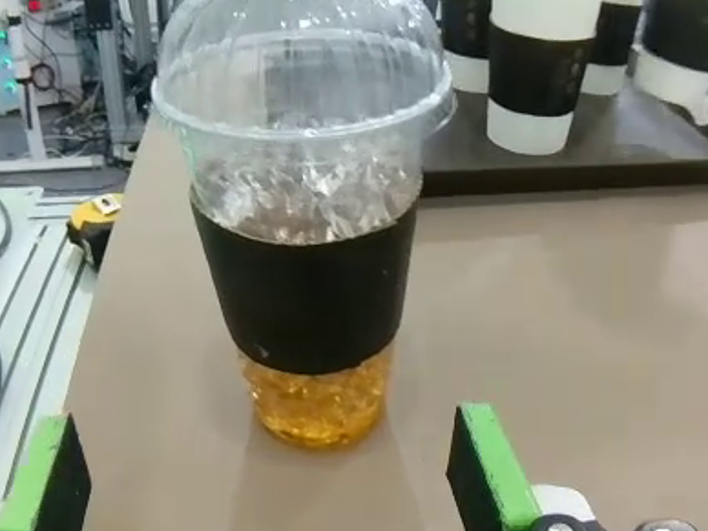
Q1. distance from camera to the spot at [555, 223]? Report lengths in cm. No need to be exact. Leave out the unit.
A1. 41

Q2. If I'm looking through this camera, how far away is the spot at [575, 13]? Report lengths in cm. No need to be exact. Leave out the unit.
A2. 40

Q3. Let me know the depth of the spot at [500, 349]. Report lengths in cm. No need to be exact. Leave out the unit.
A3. 31

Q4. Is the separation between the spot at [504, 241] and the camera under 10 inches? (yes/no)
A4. no

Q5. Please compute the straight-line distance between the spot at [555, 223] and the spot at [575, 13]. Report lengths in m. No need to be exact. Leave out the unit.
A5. 0.14

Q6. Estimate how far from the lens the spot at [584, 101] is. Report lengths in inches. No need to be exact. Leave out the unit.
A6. 23

